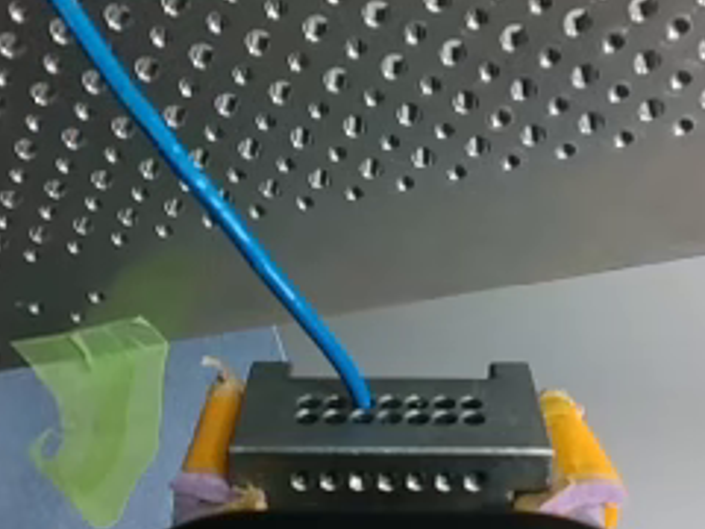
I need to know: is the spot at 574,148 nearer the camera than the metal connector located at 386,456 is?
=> No.
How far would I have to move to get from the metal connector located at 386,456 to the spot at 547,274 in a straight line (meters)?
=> Approximately 0.267 m.
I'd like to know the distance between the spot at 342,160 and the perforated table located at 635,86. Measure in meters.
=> They're about 0.106 m apart.
